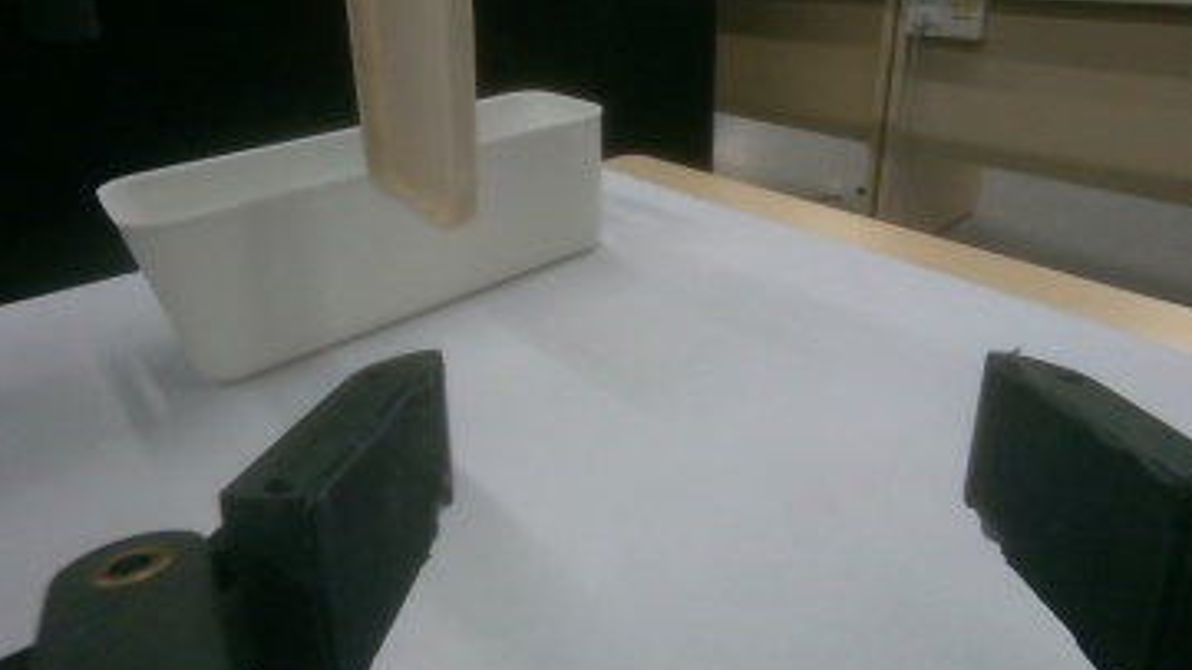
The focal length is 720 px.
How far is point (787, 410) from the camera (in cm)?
33.8
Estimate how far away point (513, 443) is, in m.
0.33
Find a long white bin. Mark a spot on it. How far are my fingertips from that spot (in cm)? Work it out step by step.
Where the fingertips would meet: pixel (702, 385), depth ≈ 11.2 cm
Long white bin: pixel (285, 255), depth ≈ 36.3 cm
Ahead = object depth − fingertip depth = 36.3 − 11.2 = 25.1 cm
Right of the fingertips ≈ -19.1 cm
Down from the fingertips ≈ -5.1 cm
Distance = √(ahead² + right² + down²) = √(25.1² + (-19.1)² + (-5.1)²) = 32.0 cm
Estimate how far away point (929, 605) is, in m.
0.24
